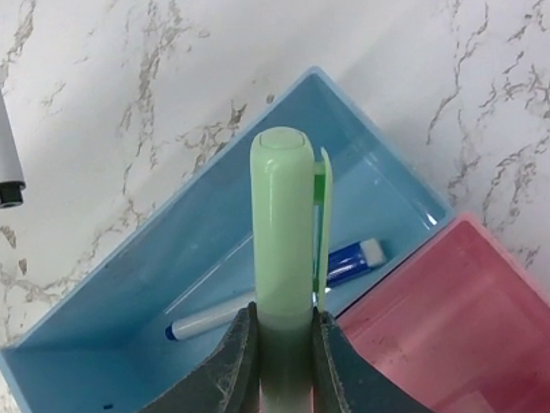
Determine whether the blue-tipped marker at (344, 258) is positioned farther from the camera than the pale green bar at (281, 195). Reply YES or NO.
YES
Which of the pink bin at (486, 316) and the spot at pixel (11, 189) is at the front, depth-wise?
the spot at pixel (11, 189)
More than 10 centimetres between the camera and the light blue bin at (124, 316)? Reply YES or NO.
YES
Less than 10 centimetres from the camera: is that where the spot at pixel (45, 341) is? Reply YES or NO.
NO
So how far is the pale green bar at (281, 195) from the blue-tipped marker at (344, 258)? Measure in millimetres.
117 millimetres
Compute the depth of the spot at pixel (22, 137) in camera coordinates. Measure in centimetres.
31.7 centimetres
